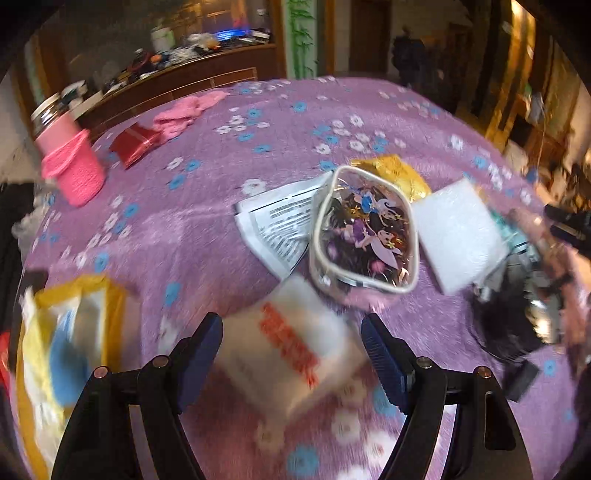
1. the depth at point x=401, y=188, in centimeters? Number only.
17.5
2. What's the distance to point x=288, y=139 from the camera position, in centimeters? Number only.
26.6
3. What's the distance to point x=409, y=337 from the camera position, in centimeters? Number only.
12.9
4. Give me the range from the camera to point x=372, y=99. (in centimeters) Number only.
37.3
5. Camera-to-point x=379, y=211 range, in centimeters? Number only.
14.5
6. Point x=331, y=130 is how far from the camera, in centimeters? Number only.
27.9
